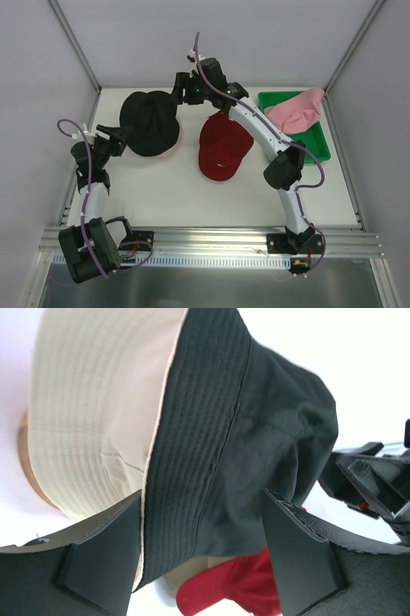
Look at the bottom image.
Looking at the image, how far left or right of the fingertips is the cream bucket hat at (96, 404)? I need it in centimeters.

Probably 9.2 centimeters left.

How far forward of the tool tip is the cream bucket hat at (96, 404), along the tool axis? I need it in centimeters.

The cream bucket hat at (96, 404) is 9.3 centimeters ahead.

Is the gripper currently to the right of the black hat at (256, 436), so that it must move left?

Nope.

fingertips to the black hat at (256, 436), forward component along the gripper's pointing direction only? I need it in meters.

About 0.054 meters.

